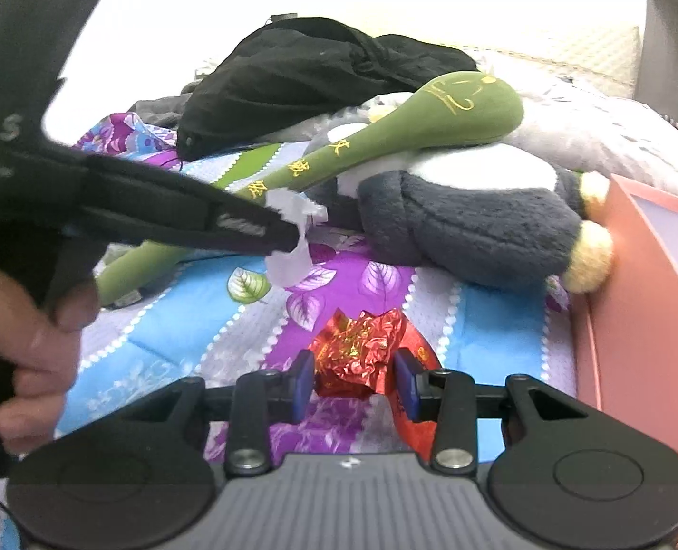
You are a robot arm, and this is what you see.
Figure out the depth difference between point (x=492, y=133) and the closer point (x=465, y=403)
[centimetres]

Something like 18.9cm.

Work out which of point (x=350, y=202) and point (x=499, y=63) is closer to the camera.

Point (x=350, y=202), by the look of it.

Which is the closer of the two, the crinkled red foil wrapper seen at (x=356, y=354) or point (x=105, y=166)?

Point (x=105, y=166) is closer to the camera.

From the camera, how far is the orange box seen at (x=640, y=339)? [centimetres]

12.8cm from the camera.

